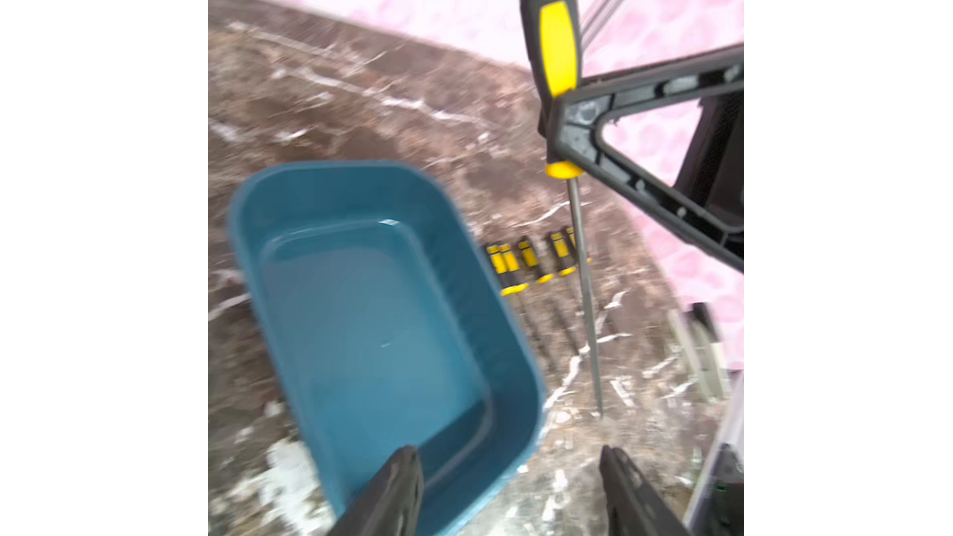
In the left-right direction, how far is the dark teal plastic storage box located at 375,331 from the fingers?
11.1 cm left.
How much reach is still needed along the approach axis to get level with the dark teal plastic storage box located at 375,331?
16.6 cm.
